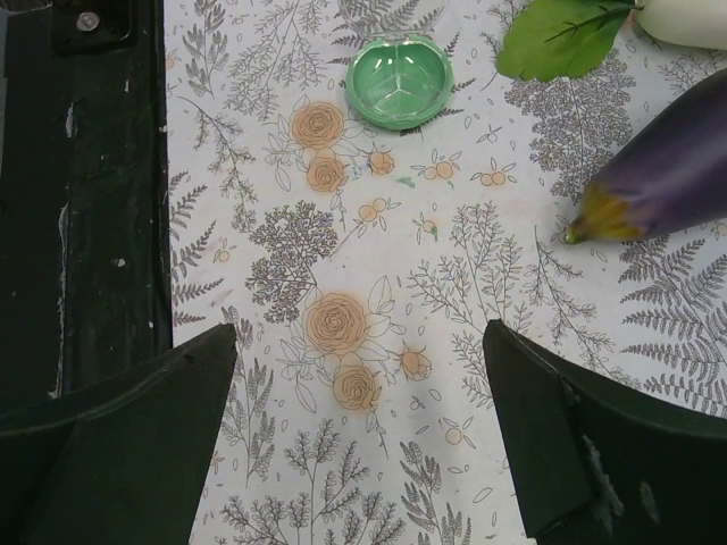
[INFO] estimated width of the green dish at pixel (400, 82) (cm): 7.3
